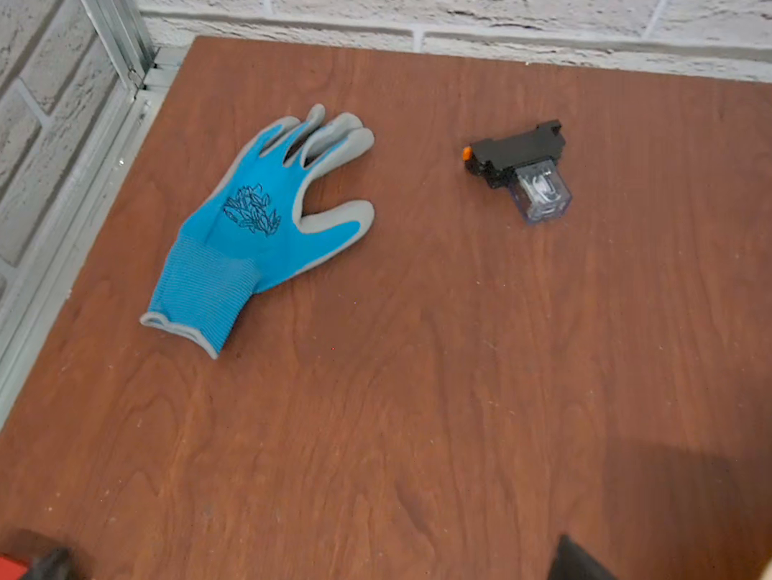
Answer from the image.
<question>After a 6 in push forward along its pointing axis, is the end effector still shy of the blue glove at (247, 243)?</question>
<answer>yes</answer>
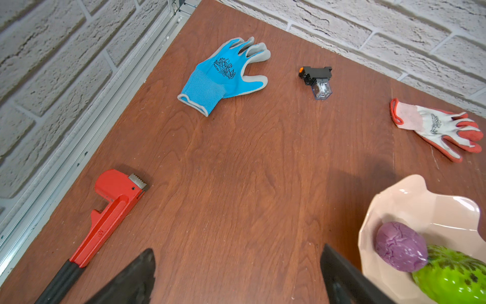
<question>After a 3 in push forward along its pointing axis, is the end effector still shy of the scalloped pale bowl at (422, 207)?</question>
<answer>yes</answer>
